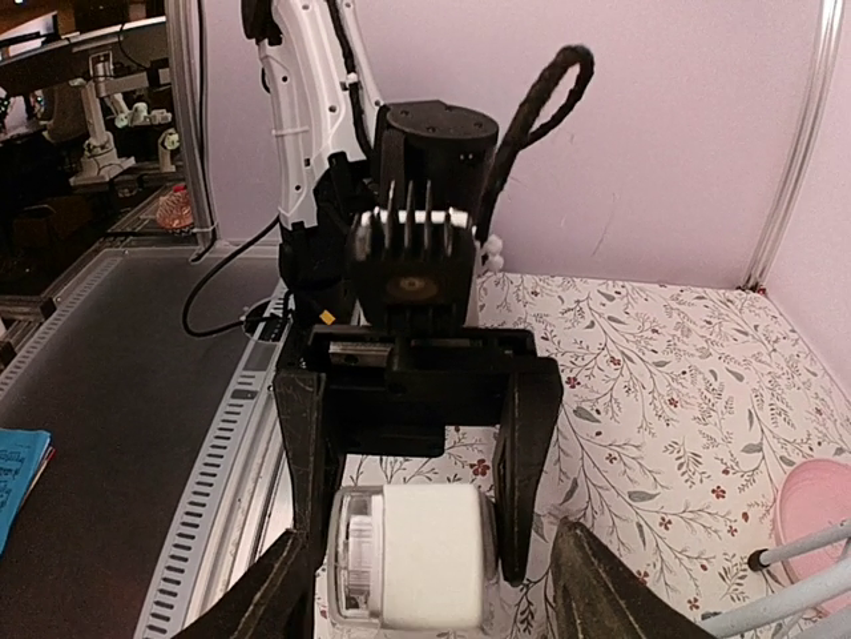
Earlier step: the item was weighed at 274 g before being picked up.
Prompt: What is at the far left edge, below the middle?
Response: A blue paper or booklet with writing

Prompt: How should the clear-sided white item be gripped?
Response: Hold it gently by opposite sides, since the clear casing could crack if squeezed hard.

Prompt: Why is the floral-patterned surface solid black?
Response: It isn't black; it is white with red flowers and grey leaves.

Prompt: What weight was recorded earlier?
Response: 274 g

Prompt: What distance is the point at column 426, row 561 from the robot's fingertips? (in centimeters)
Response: about 1.0 centimeters

